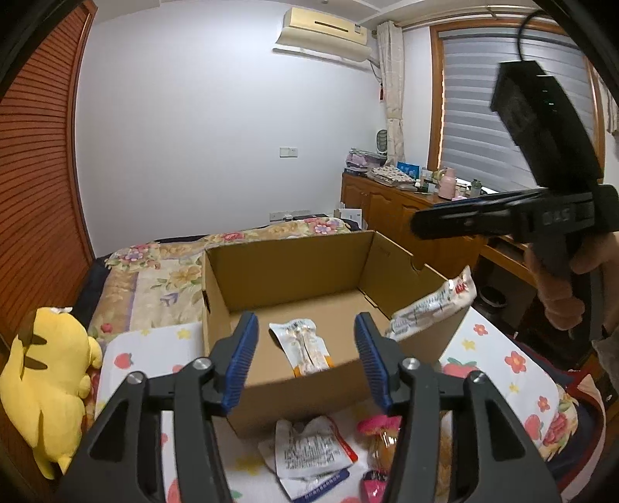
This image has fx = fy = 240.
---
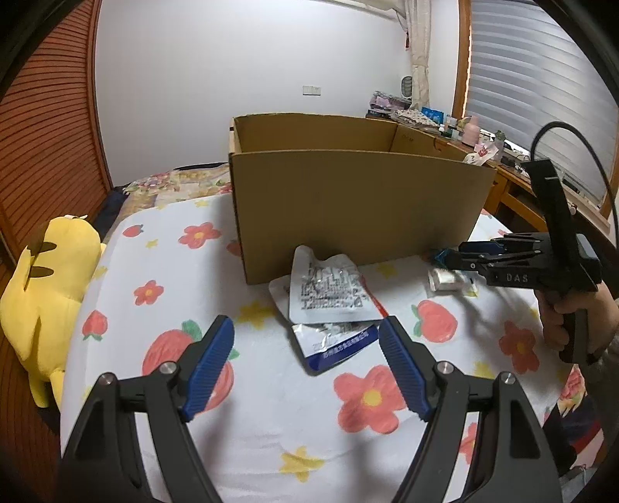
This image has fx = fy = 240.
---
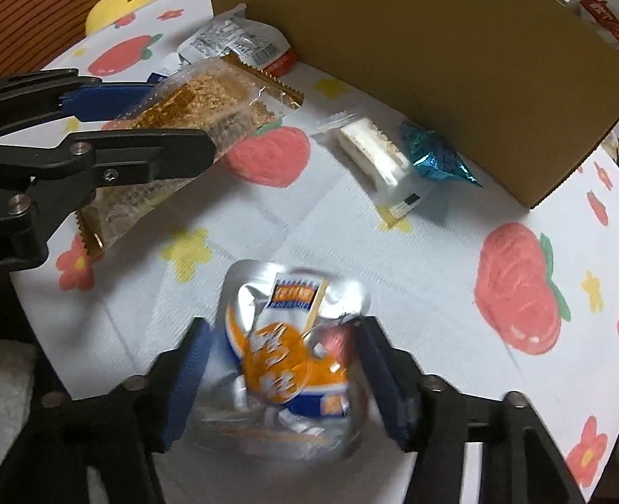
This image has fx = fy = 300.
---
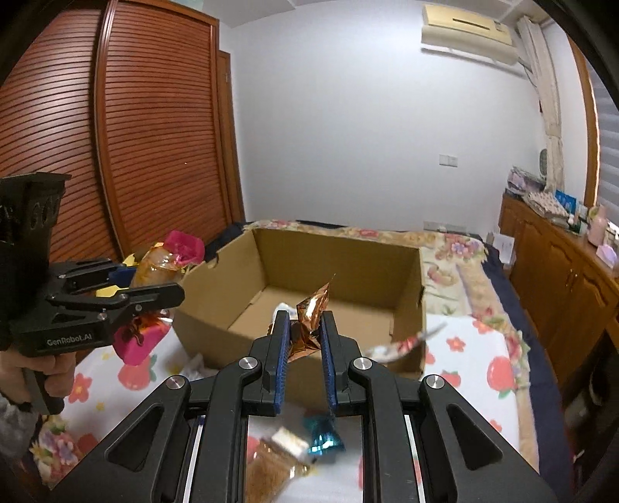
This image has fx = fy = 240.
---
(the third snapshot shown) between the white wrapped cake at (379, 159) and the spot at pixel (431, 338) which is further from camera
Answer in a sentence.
Of the pair the white wrapped cake at (379, 159) and the spot at pixel (431, 338), the one farther out is the white wrapped cake at (379, 159).
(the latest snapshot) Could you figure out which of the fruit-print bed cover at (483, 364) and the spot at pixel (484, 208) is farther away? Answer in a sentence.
Checking the fruit-print bed cover at (483, 364) against the spot at pixel (484, 208), the farther from the camera turns out to be the spot at pixel (484, 208).
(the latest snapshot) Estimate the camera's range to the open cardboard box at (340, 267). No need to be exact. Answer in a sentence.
The camera is separated from the open cardboard box at (340, 267) by 0.4 m.
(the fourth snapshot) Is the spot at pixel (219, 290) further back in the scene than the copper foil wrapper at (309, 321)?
Yes.
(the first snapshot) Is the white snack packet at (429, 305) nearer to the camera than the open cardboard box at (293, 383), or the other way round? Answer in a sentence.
Weighing the open cardboard box at (293, 383) against the white snack packet at (429, 305) for camera distance, the nearer is the open cardboard box.
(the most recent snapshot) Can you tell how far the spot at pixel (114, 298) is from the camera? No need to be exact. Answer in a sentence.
The distance from the camera to the spot at pixel (114, 298) comes out to 0.1 m.
